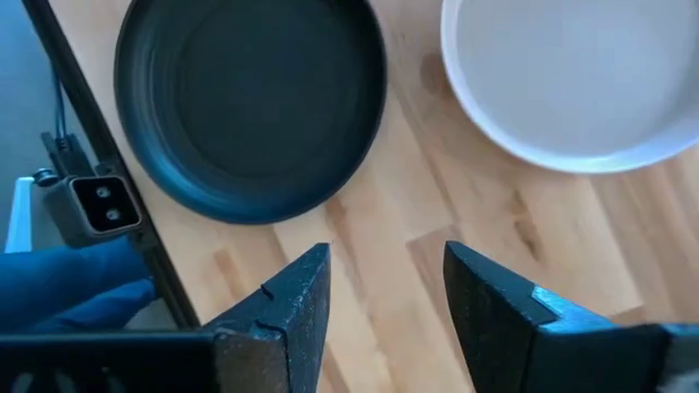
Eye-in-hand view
With pixel x increasing to the right, is the image centre's x minus the beige plate at (568, 75)'s x-coordinate negative or positive? negative
If the two vertical halves of the frame changed places, would the part of the beige plate at (568, 75) be found to the left of the centre line? yes
